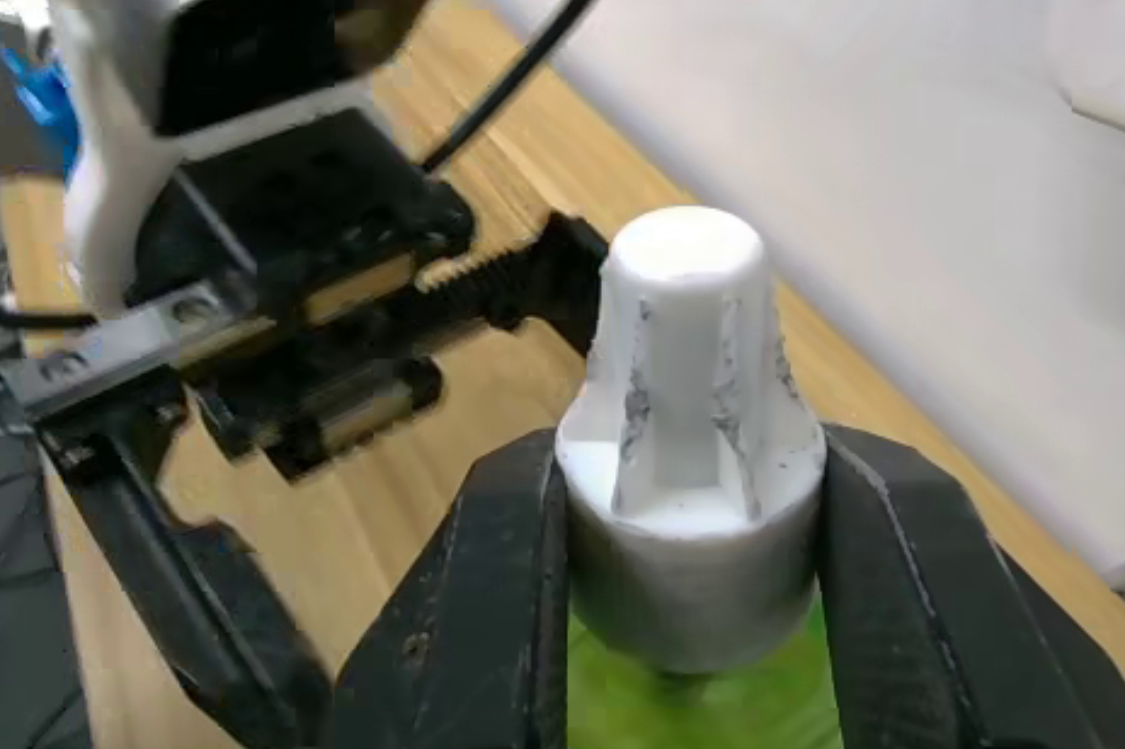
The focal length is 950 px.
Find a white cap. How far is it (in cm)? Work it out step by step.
Location: (689, 437)
Opposite edges: (665, 208), (712, 669)
Size in pixels = √((712 − 665)² + (669 − 208)²) = 463 px
Physical size ≈ 4.4 cm
Distance = focal length × physical size / size in pixels = 950 × 4.4 / 463 = 9.0 cm
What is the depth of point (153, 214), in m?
0.154
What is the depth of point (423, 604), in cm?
7.0
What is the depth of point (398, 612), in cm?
7.0
